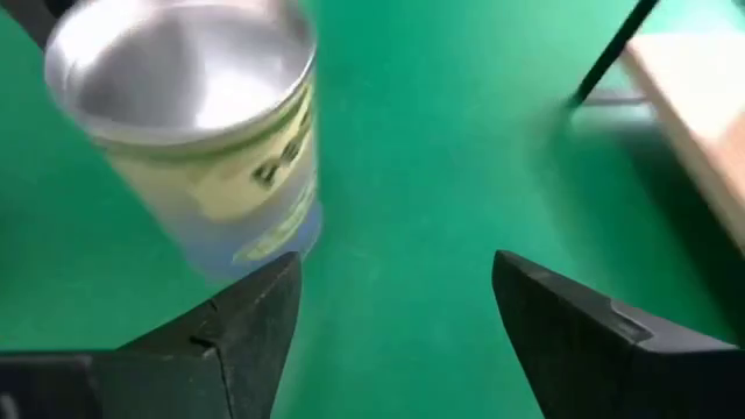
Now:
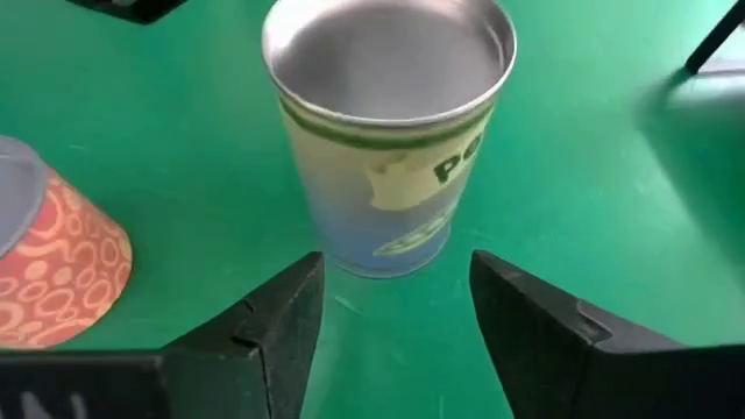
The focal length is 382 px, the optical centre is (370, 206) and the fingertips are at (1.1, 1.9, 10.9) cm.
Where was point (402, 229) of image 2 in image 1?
[250, 235]
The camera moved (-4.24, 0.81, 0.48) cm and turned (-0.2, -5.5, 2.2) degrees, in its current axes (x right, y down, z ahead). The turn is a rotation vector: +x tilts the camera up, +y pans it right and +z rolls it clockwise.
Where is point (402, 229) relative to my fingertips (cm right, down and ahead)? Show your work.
Same point in image 1: (250, 235)
Lens distortion: small
Without the rotation = (250, 235) rotated by (0.2, 5.5, -2.2) degrees = (290, 237)
Shift in x = 290 - 402 = -112 px
Pixels from centre = 290 - 370 = -80 px
Depth = (focal length · move right - pixels from centre · move ahead) / shift = (382 · (-4.24) - (-80) · 0.48) / (-112) = (-1619.68 - (-38.4)) / (-112) = -1581.28 / (-112) = 14.1 cm
Right of the camera = (x - centre x) · depth / focal length = (402 - 370) · 14.1 / 382 = 1.2 cm
Down from the camera = (y - centre y) · depth / focal length = (229 - 206) · 14.1 / 382 = 0.8 cm
Offset = (right, down, depth) - fingertips = (1.2, 0.8, 14.1) - (1.1, 1.9, 10.9) = (0.1, -1.1, 3.2) cm
Between the fingers? no
